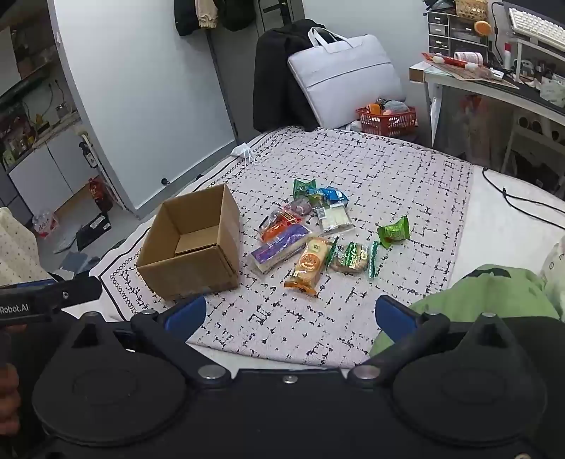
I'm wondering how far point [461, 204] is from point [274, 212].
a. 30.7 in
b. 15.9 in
b
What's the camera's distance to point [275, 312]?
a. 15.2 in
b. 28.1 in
a
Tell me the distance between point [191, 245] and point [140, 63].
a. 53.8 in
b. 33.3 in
a
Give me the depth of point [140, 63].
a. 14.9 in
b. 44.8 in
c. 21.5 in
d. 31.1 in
b
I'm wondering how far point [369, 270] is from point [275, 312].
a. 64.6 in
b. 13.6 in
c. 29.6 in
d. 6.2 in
d
